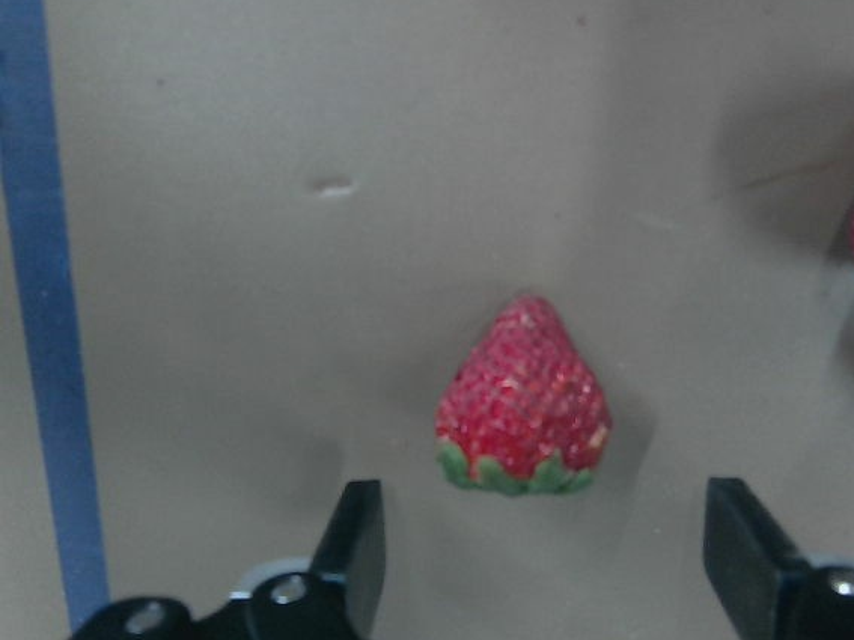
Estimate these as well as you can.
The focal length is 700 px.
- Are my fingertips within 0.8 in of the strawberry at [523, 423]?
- No
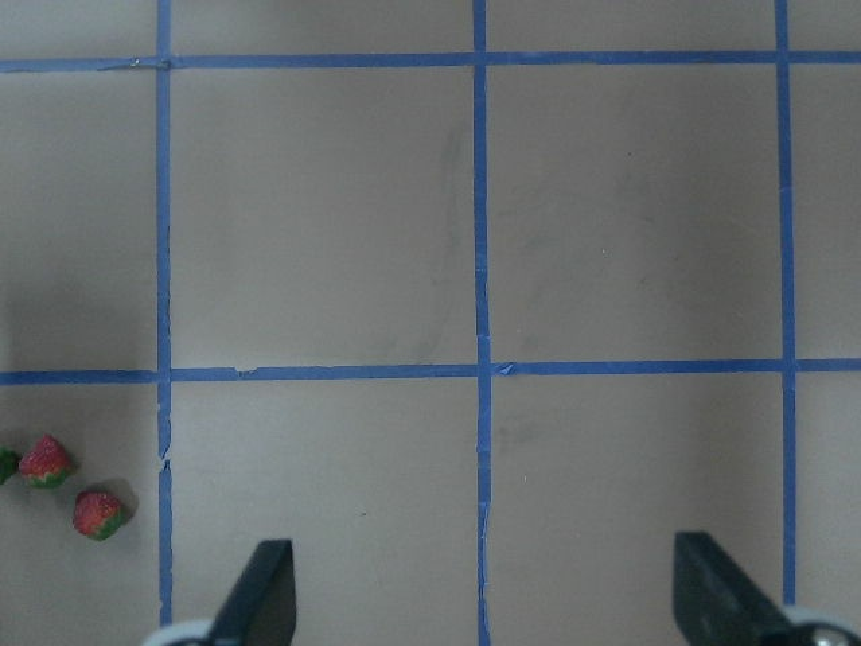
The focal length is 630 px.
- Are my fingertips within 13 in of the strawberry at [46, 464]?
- No
